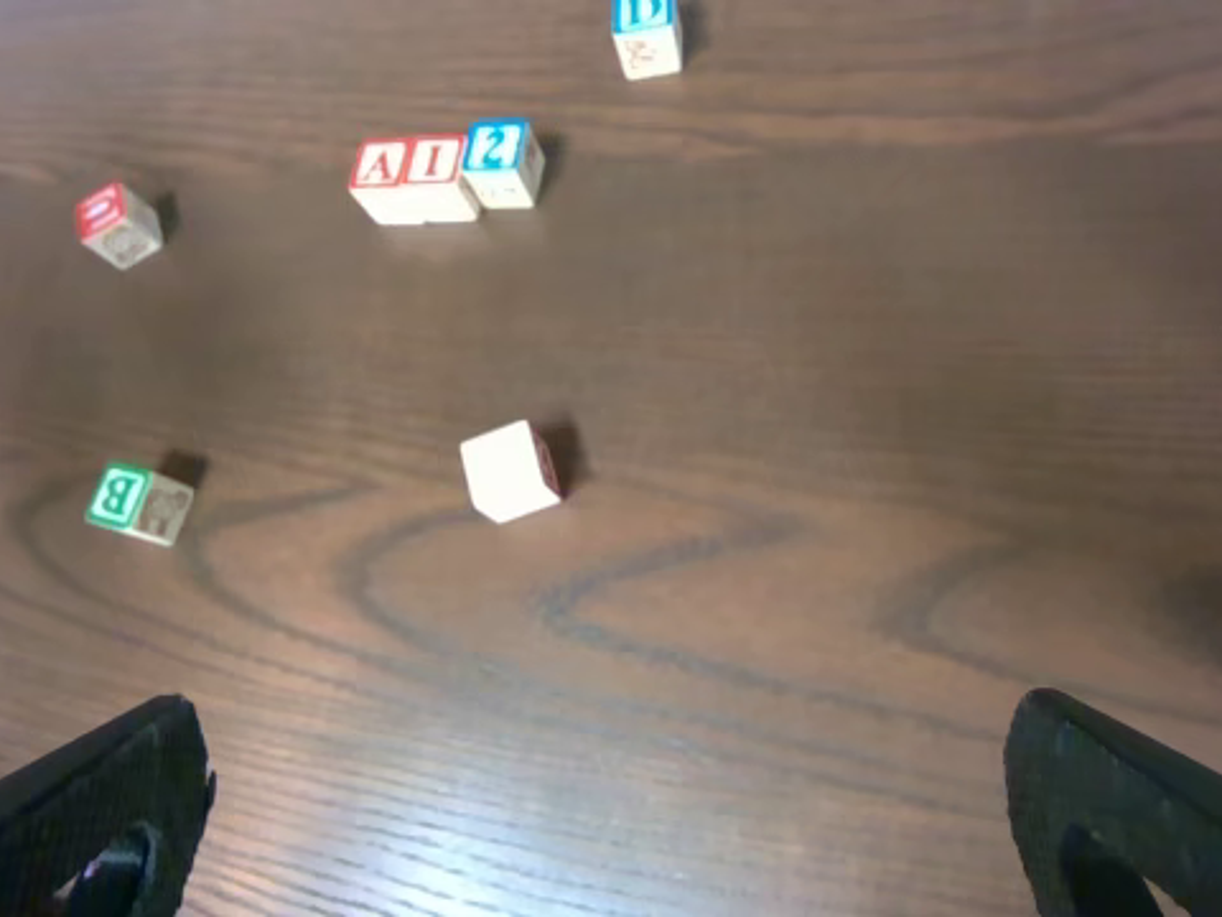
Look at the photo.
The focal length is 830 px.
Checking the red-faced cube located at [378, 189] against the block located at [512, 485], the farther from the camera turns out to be the red-faced cube.
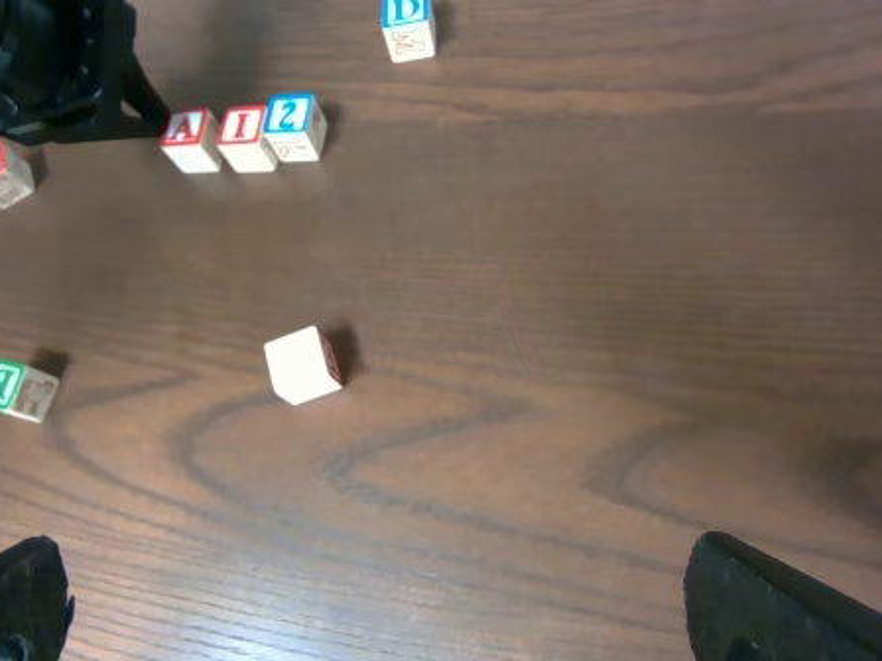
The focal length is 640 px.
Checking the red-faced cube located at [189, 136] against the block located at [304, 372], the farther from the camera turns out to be the red-faced cube.
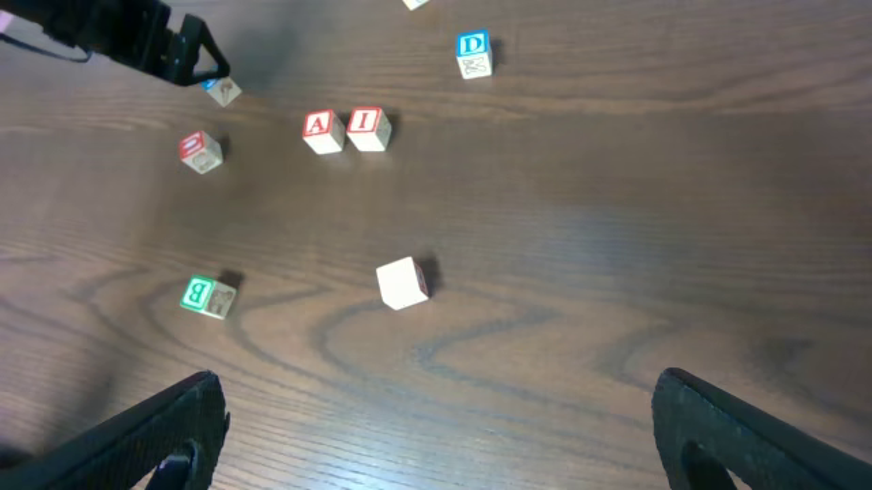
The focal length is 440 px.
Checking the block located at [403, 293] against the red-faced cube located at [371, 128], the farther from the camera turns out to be the red-faced cube.
